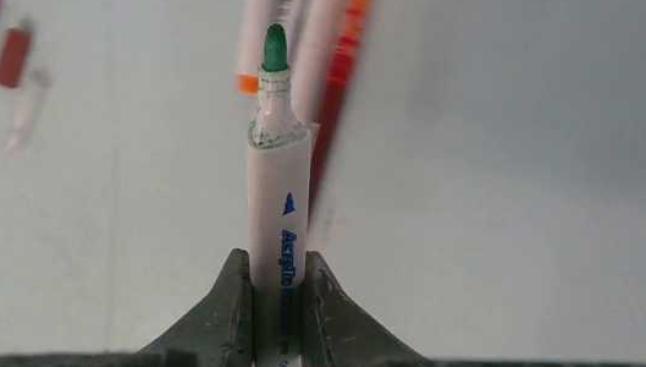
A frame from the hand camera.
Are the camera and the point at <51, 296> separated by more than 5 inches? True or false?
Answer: true
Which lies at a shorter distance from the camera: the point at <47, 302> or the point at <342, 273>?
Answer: point at <342, 273>
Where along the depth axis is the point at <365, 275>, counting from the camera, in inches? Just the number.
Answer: 8.7
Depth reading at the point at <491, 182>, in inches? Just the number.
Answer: 8.0
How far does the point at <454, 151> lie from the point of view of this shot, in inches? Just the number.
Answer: 8.1
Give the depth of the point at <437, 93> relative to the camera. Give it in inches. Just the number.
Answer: 8.2
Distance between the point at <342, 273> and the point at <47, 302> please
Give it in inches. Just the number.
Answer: 6.8
